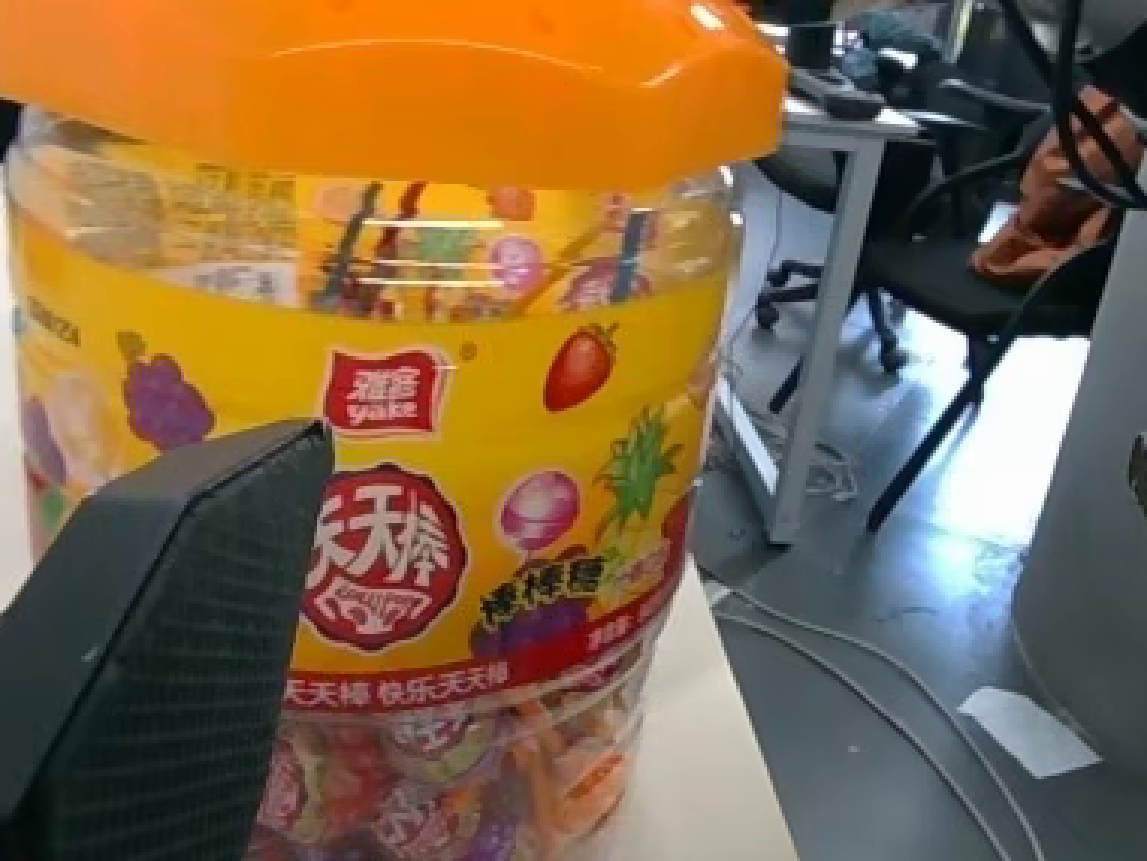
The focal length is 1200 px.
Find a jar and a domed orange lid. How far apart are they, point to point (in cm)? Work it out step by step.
Jar: pixel (381, 128), depth ≈ 16.0 cm
Domed orange lid: pixel (288, 7), depth ≈ 16.0 cm
Offset across the image ≈ 2.1 cm
Depth offset = 16.0 - 16.0 = 0.0 cm
Distance = sqrt(offset across the image^2 + depth offset^2) = sqrt(2.1^2 + 0.0^2) = 2.1 cm
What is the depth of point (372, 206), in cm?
16.6
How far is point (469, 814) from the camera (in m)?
0.220
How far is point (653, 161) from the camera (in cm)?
17.6
